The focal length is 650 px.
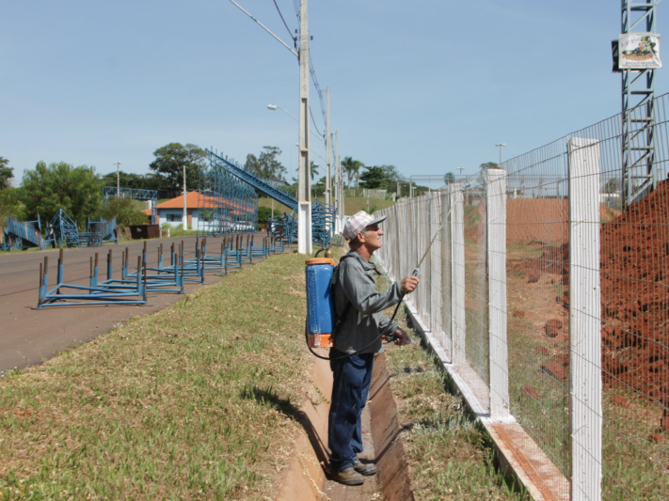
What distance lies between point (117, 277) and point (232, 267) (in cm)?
406

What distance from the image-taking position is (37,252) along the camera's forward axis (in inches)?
1217

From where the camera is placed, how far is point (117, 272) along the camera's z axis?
19720mm

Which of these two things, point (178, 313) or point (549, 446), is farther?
point (178, 313)

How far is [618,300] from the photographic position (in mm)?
3775

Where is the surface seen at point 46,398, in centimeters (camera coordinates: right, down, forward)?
(-239, 123, 540)

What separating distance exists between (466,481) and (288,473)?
3.95 ft

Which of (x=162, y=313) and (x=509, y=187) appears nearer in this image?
(x=509, y=187)

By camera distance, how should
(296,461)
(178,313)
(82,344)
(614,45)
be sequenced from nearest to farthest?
(296,461), (82,344), (178,313), (614,45)

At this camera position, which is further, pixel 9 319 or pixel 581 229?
pixel 9 319

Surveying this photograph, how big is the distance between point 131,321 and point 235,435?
19.2 ft

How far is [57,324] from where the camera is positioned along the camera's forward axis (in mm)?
10030

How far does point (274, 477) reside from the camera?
4.34 metres

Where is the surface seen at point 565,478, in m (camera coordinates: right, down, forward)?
(1.32, 1.31, 3.72)

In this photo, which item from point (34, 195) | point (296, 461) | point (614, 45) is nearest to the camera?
point (296, 461)

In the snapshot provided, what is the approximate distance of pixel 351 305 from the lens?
4.86 m

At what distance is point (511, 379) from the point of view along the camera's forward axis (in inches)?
206

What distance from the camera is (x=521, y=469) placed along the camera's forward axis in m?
4.02

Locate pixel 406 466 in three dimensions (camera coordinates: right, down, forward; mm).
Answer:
(531, 1587, 4771)

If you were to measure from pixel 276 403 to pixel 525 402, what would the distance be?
2.17m

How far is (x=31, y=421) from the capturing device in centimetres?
477

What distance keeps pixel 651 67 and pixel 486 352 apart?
11.9m

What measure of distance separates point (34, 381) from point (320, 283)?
3.09 meters
